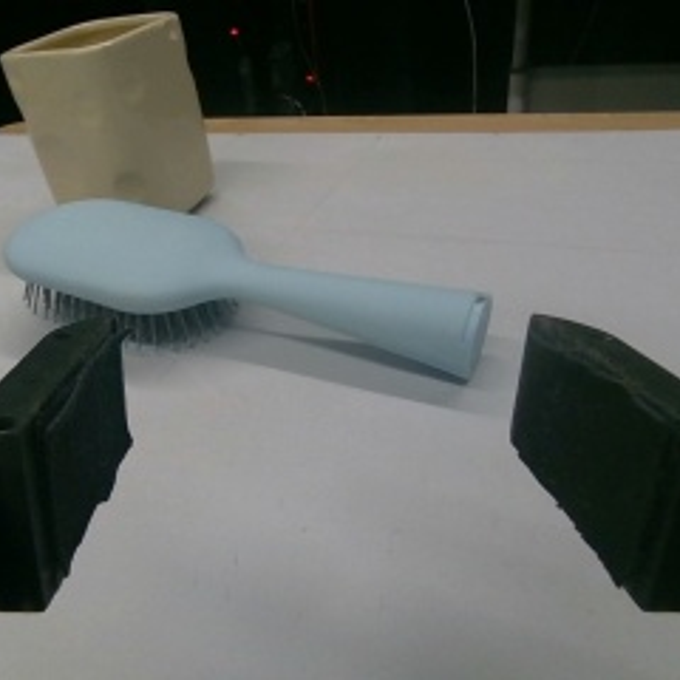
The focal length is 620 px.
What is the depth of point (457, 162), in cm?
37.7
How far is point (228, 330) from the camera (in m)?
0.271
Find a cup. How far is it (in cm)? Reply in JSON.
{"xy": [103, 89], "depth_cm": 30.7}
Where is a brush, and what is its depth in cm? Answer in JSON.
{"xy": [137, 262], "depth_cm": 25.1}
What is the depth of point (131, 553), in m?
0.184
